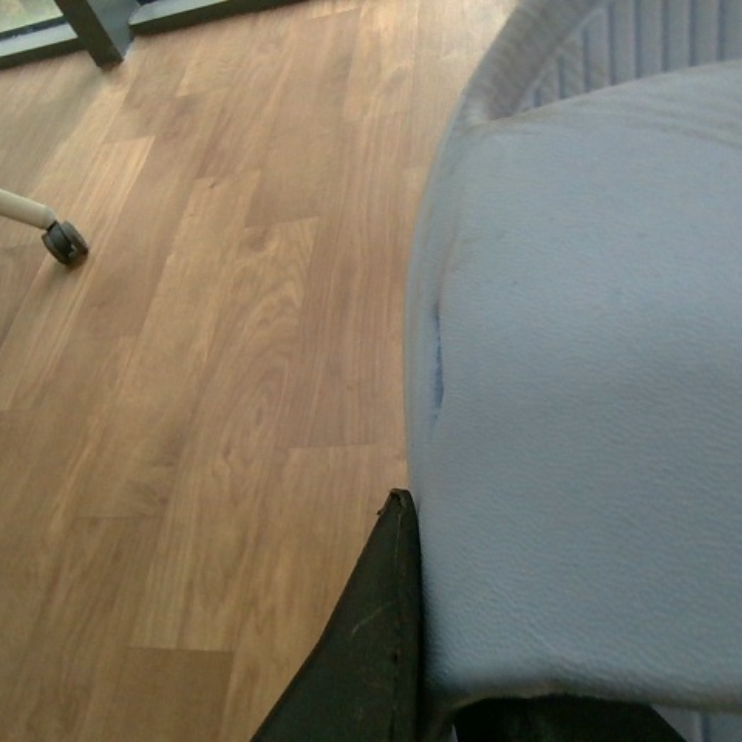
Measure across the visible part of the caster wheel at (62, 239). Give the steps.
Physical span ≈ 5.7 cm
Edge pixels: (51, 226), (79, 260)
Span in pixels = sqrt((79 - 51)^2 + (260 - 226)^2) = 44 px
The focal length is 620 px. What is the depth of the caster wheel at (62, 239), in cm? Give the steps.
Depth = focal length * physical span / span in pixels = 620 * 5.7 / 44 = 80.3 cm
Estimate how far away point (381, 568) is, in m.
0.07
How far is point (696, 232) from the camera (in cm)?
7.3
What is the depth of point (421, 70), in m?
0.87
